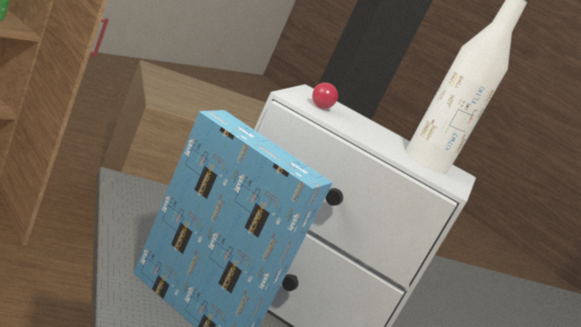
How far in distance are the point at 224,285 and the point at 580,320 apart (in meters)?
1.136

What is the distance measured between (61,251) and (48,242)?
0.057 m

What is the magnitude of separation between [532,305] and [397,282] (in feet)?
2.573

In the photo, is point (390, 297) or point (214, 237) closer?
point (214, 237)

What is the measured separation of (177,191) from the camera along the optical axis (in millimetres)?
934

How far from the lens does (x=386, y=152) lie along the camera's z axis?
96.5 cm

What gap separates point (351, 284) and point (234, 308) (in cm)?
19.9

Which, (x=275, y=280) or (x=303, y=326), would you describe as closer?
(x=275, y=280)

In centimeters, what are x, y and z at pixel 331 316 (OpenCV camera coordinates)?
(6.7, 24.8, 101.3)

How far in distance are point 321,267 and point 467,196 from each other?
0.832 feet

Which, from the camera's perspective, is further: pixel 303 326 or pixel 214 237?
pixel 303 326

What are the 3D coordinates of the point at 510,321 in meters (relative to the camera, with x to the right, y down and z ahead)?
(0.507, 0.363, 1.442)

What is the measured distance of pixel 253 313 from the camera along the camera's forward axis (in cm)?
90.1

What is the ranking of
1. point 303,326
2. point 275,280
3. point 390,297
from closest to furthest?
1. point 275,280
2. point 390,297
3. point 303,326

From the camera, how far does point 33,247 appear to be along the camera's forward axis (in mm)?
2117

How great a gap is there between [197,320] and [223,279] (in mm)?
86

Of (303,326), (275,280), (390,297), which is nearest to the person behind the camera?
(275,280)

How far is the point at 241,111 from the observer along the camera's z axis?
97.13 inches

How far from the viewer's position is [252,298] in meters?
0.885

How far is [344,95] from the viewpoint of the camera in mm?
2500

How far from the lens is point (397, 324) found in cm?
120.9

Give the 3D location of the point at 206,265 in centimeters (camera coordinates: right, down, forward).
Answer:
(-12.3, 14.9, 92.1)

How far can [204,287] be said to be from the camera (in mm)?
927
